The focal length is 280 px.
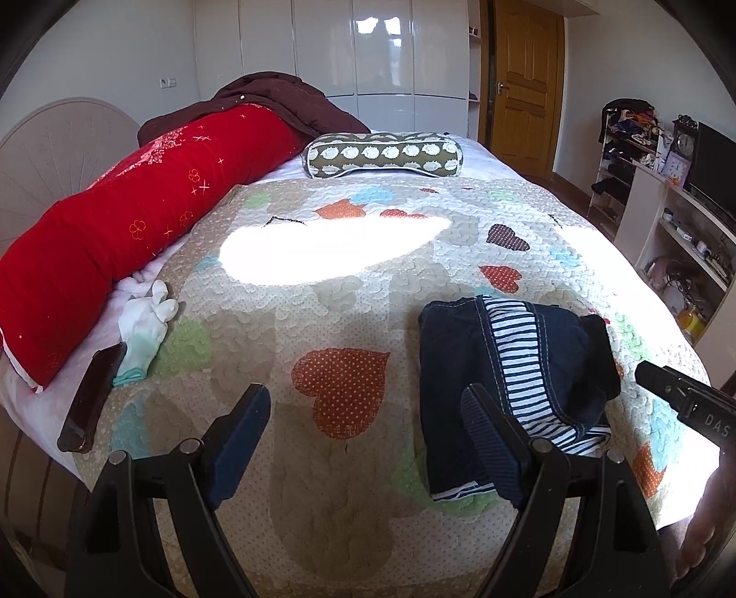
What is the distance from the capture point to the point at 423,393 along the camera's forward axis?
0.209 m

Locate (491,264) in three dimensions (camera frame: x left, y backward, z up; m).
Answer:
(-0.175, -0.365, 0.063)

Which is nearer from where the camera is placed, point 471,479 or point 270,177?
point 471,479

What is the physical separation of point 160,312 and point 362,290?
0.832 ft

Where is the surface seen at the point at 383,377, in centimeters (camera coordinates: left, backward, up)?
(-1.6, -24.2, -5.9)

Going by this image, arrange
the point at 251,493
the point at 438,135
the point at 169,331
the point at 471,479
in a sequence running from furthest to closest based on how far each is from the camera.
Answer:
the point at 438,135
the point at 169,331
the point at 251,493
the point at 471,479

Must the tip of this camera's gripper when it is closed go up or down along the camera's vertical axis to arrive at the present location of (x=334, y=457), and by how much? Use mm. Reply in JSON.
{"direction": "down", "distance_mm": 76}

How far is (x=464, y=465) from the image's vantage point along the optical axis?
0.154 metres

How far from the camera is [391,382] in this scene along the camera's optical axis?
0.238 m

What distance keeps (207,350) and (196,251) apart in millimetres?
258

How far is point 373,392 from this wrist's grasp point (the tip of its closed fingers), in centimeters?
10.6

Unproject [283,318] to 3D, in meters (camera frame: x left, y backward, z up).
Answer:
(0.092, -0.305, -0.010)

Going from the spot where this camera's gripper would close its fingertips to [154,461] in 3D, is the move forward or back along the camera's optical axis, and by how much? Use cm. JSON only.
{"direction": "back", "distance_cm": 7.0}

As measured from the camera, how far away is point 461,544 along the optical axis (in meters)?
0.138

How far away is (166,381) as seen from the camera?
0.239m

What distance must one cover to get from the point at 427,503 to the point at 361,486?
49 mm

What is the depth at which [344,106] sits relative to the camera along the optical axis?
66.04 inches

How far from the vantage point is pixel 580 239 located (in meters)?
0.403

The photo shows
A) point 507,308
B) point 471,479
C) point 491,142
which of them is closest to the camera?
point 471,479

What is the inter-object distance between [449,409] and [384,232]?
0.306 metres

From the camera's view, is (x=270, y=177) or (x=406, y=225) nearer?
(x=406, y=225)

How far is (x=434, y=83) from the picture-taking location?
1555 millimetres

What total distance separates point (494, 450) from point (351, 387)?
174 mm

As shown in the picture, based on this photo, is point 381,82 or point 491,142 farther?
point 491,142

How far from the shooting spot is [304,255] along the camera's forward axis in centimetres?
39.4

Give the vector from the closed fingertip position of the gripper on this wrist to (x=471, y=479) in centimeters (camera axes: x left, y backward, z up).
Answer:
(-6.6, -1.4, -7.1)

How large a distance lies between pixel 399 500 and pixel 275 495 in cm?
9.0
